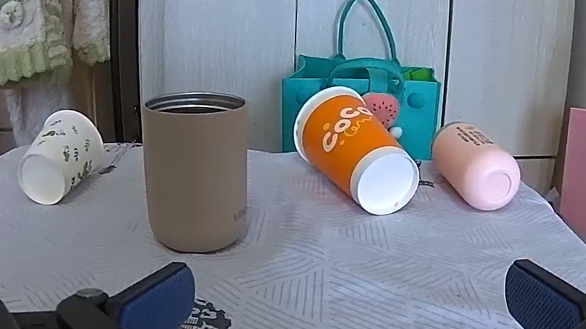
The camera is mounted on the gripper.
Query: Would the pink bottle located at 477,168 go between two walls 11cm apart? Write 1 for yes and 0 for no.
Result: 1
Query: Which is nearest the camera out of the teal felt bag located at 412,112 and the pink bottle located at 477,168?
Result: the pink bottle
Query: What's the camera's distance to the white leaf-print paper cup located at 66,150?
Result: roughly 38.7cm
